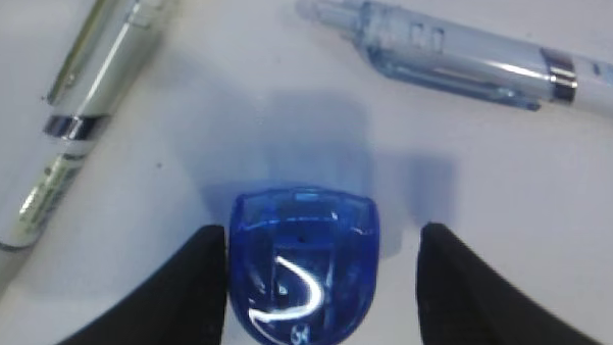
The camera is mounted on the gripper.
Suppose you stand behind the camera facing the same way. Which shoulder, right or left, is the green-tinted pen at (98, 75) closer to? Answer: Left.
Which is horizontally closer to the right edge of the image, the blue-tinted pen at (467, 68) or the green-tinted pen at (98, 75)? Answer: The blue-tinted pen.
